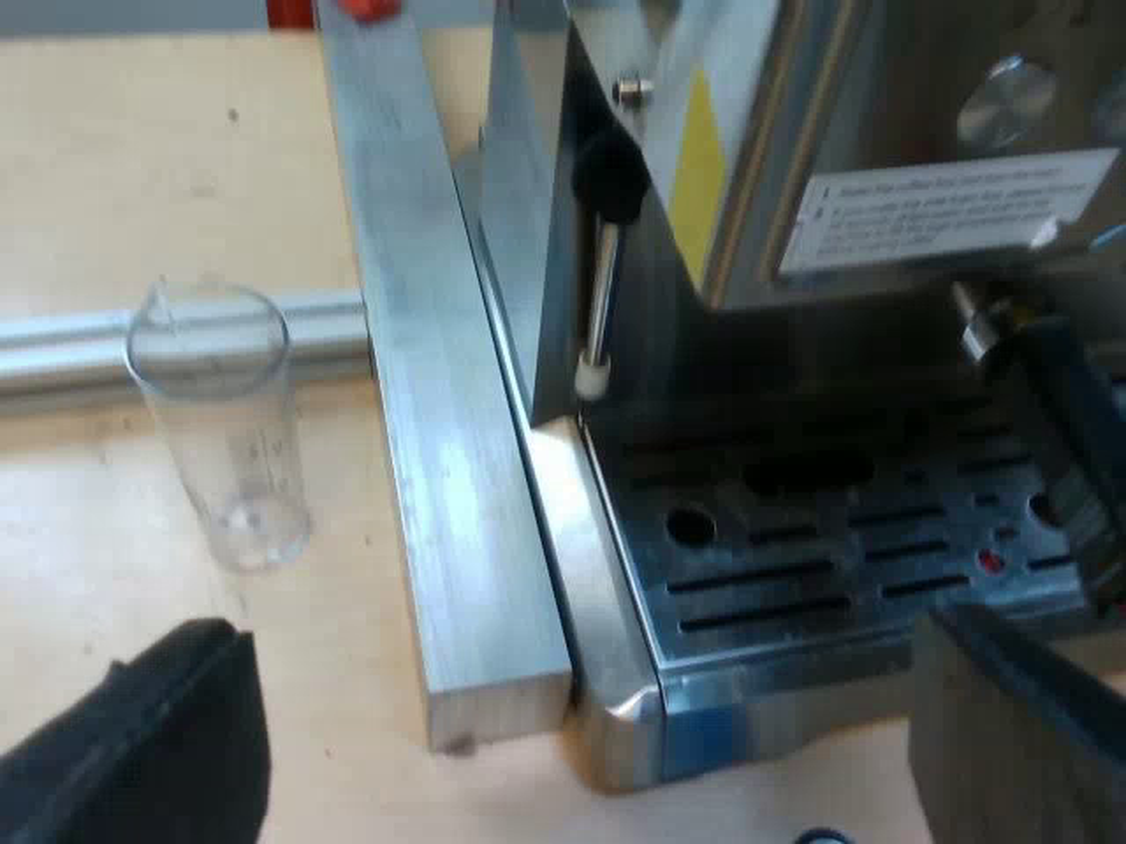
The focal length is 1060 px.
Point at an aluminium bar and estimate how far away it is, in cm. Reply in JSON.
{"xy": [440, 440], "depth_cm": 41.9}
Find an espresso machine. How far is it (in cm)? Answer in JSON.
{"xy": [827, 176], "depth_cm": 20.4}
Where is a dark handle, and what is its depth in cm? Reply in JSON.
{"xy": [1074, 440], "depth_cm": 25.6}
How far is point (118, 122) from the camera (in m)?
0.579
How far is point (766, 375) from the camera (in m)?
0.433
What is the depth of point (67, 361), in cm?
45.0
